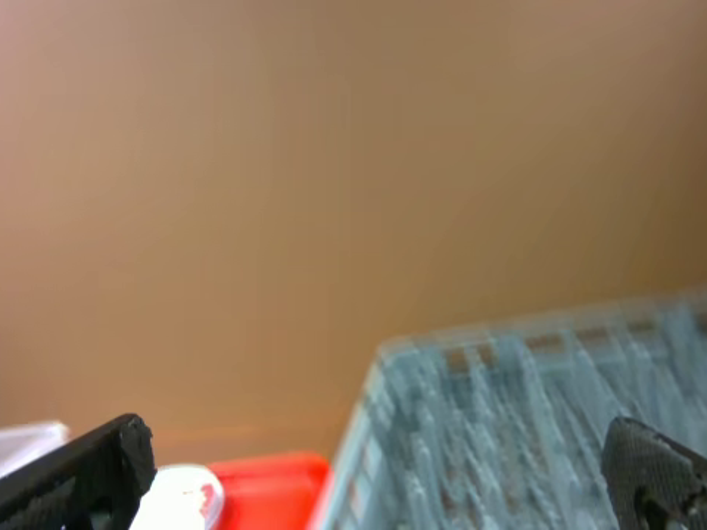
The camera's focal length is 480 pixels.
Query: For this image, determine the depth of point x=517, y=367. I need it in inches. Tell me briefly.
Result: Looking through the camera, point x=517, y=367 is about 22.3 inches away.
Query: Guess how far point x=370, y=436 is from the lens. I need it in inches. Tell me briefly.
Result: The distance from the camera to point x=370, y=436 is 17.1 inches.
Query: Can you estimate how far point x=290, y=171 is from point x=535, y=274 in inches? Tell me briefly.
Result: The 3D distance between point x=535, y=274 and point x=290, y=171 comes to 13.3 inches.
